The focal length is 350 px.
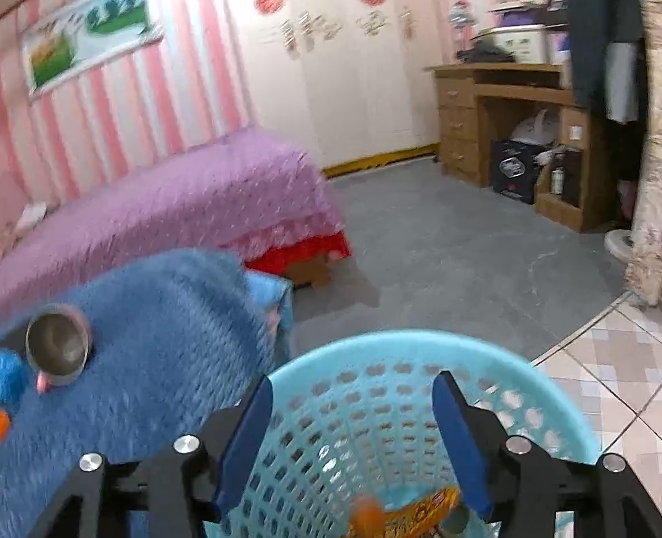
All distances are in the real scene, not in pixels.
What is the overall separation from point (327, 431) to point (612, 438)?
0.692 meters

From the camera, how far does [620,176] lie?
3.528ft

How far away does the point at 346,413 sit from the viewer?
0.274 m

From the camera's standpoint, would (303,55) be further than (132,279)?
Yes

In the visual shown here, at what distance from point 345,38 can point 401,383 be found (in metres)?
2.472

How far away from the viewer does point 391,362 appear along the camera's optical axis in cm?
26.2

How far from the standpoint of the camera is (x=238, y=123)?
2641mm

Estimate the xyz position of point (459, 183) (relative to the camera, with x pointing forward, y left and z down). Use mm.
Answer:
(1936, -760, -518)

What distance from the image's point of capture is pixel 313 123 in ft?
7.408

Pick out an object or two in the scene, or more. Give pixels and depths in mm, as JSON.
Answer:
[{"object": "orange wrapper", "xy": [406, 519], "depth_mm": 281}, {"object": "light blue plastic basket", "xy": [293, 480], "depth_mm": 256}, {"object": "orange scrap", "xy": [366, 516], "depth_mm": 306}]

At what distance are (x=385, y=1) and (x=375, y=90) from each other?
2.466ft

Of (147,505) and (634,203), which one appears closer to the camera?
(147,505)

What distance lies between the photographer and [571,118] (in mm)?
1065

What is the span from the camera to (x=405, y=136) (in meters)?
2.492

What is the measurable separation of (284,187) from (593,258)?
45.56 inches

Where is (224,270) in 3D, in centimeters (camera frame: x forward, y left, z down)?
(49.4, 15.7, 0.2)

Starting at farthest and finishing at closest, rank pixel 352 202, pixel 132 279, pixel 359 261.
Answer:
pixel 352 202
pixel 359 261
pixel 132 279

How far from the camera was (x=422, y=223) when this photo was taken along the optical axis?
1562 millimetres
